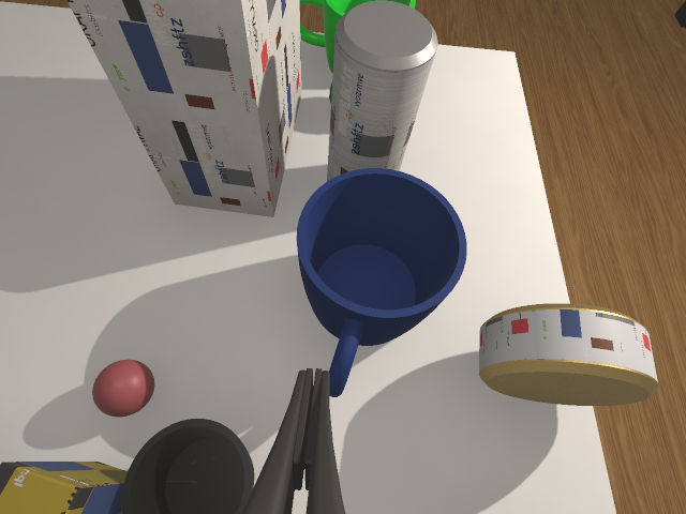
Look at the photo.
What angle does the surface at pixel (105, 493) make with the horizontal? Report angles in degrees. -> 90°
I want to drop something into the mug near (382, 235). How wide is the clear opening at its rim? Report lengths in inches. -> 3 inches
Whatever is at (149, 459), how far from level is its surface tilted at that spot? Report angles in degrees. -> 85°
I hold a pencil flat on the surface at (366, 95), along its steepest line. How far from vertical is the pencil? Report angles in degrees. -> 0°
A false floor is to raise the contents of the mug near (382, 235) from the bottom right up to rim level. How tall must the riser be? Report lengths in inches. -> 3 inches
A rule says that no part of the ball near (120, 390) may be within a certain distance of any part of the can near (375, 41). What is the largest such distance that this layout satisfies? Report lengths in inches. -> 7 inches
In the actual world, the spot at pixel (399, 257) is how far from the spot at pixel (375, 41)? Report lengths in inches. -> 6 inches
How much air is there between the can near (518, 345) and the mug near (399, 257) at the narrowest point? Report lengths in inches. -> 1 inch
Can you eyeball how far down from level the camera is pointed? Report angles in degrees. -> 63°
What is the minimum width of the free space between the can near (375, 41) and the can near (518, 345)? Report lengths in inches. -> 4 inches
